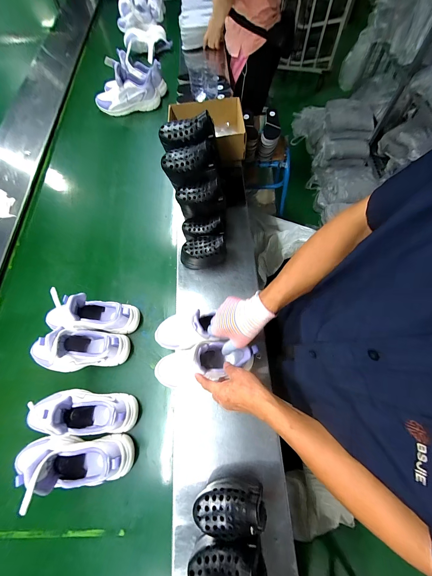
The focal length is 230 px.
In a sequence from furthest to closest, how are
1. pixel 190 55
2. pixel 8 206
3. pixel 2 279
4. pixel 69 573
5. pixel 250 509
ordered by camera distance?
pixel 190 55 > pixel 8 206 > pixel 2 279 > pixel 69 573 > pixel 250 509

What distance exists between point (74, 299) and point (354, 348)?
23.10 inches

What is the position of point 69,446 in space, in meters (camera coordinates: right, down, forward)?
(-0.300, 0.324, 0.471)

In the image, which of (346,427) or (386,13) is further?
(386,13)

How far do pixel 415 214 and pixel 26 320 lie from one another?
889 mm

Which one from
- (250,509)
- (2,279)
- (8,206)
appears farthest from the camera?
(8,206)

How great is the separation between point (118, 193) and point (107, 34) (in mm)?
1438

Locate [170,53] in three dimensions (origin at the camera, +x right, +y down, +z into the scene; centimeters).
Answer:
(-24.5, -126.6, 124.3)

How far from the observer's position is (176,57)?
118.8 cm

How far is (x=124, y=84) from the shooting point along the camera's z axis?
0.983 metres

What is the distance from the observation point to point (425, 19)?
41.30 inches

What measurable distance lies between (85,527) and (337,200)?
1675 mm

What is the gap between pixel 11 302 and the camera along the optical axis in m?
0.697

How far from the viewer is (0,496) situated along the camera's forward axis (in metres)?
0.515

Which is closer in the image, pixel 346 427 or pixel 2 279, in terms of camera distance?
pixel 346 427

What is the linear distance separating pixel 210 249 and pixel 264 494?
55.8cm

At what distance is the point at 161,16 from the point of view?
4.427ft

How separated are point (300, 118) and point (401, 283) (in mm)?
2227

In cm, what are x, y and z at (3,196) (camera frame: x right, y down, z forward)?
(-76.5, -32.9, 83.0)

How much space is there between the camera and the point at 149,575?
45.6 centimetres

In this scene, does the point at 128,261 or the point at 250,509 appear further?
the point at 128,261

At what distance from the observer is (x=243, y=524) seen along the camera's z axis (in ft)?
1.266

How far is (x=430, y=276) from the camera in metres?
0.191
